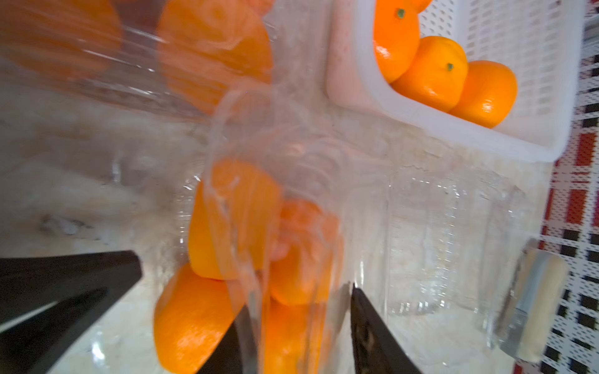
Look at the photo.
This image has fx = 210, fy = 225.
Select the object farther from the gripper's fingertips: the white basket at (525, 34) or the orange at (431, 82).
Answer: white basket
Direction check: does moving the small round bright-orange fruit at (396, 39) to the white basket at (525, 34) mean going left or right in the image?
Answer: right
